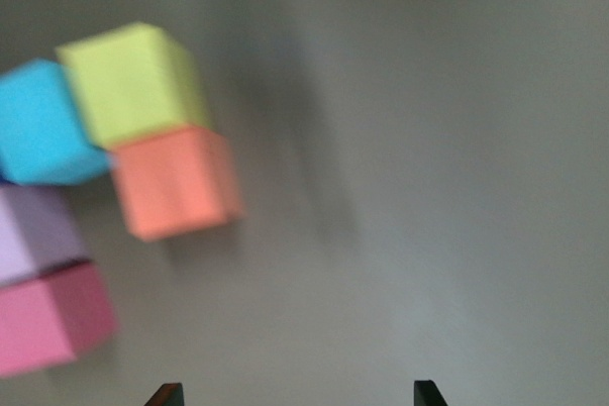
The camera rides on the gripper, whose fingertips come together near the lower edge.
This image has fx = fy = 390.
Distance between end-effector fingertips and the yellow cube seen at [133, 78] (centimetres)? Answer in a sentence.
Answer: The yellow cube seen at [133, 78] is 21.5 cm away.
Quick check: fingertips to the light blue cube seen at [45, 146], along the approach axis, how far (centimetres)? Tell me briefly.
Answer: 10.4 cm more.
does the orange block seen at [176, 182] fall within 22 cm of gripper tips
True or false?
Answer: true
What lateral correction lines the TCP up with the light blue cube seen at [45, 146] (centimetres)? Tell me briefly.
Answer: 17.1 cm left.
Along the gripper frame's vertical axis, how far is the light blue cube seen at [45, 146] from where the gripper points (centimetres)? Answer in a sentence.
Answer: Nudge it 11.2 cm up.
